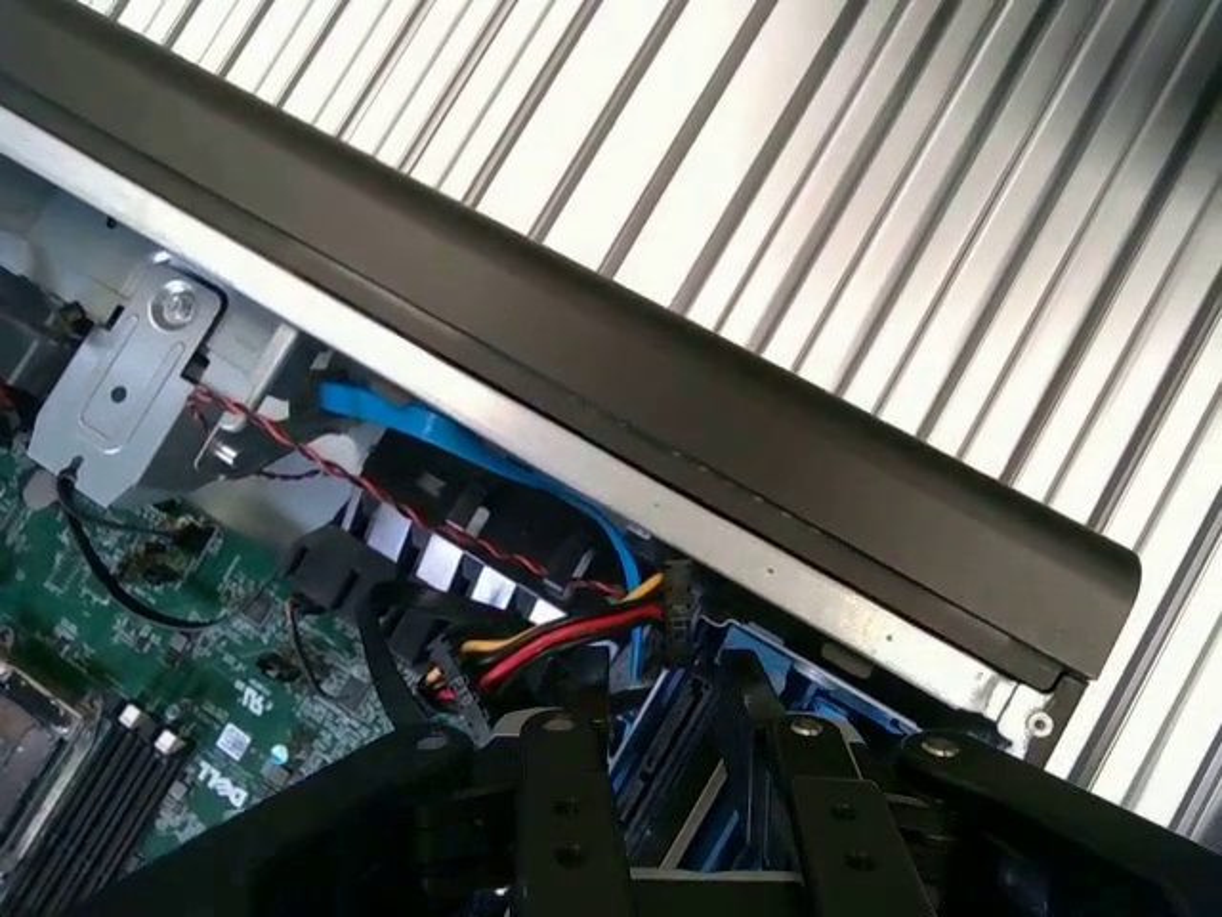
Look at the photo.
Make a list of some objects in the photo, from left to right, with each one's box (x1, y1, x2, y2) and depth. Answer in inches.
green motherboard: [0, 453, 388, 865]; 13.0 in
silver metal bracket: [29, 266, 223, 506]; 10.5 in
black cable: [57, 474, 229, 632]; 13.7 in

